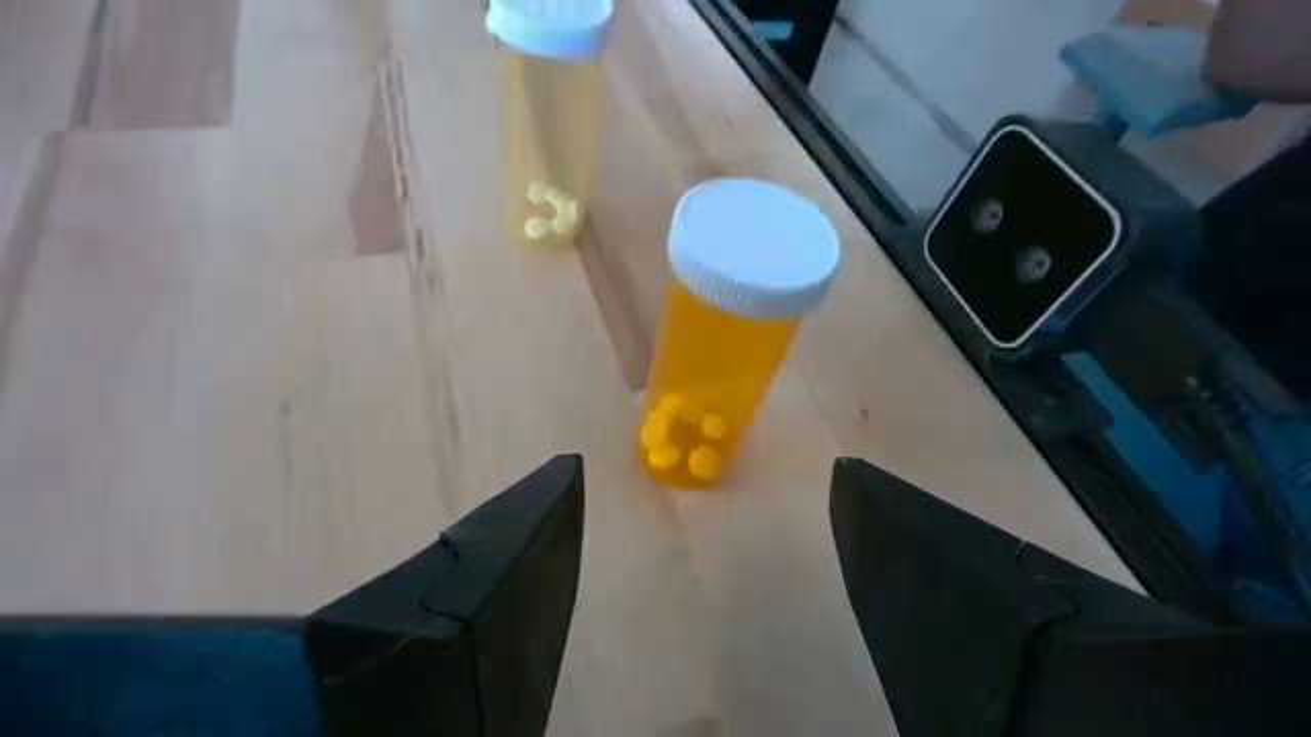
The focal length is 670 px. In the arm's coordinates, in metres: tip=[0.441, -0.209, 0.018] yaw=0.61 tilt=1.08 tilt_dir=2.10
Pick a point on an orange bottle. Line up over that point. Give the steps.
Orange bottle: pixel (732, 326)
Where the gripper would land: (689, 567)
Offset right in the picture ≈ -0.002 m
Offset up in the picture ≈ 0.016 m
Picture right, in the arm's axes = (cos(yaw), sin(yaw)) = (cos(0.61), sin(0.61)) = (0.820, 0.573)
Picture up, in the arm's axes = (-sin(yaw), cos(yaw)) = (-0.573, 0.820)
Move = offset right × picture right + offset up × picture up = -0.002 × (0.820, 0.573) + 0.016 × (-0.573, 0.820) = (-0.011, 0.012) m
New position = tip + move = (0.441, -0.209) + (-0.011, 0.012) = (0.430, -0.197) m
Distance to move = √((-0.011)² + 0.012²) = 0.016 m
Lined up to begin with (within 0.02 m)? 0.016 < 0.02, so yes
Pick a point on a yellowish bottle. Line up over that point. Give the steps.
Yellowish bottle: pixel (547, 113)
Where the gripper would land: (689, 567)
Offset right in the picture ≈ -0.038 m
Offset up in the picture ≈ 0.089 m
Picture right, in the arm's axes = (cos(yaw), sin(yaw)) = (cos(0.61), sin(0.61)) = (0.820, 0.573)
Picture up, in the arm's axes = (-sin(yaw), cos(yaw)) = (-0.573, 0.820)
Move = offset right × picture right + offset up × picture up = -0.038 × (0.820, 0.573) + 0.089 × (-0.573, 0.820) = (-0.082, 0.051) m
New position = tip + move = (0.441, -0.209) + (-0.082, 0.051) = (0.359, -0.158) m
Distance to move = √((-0.082)² + 0.051²) = 0.097 m
Lined up to begin with (within 0.02 m)? 0.097 ≥ 0.02, so no
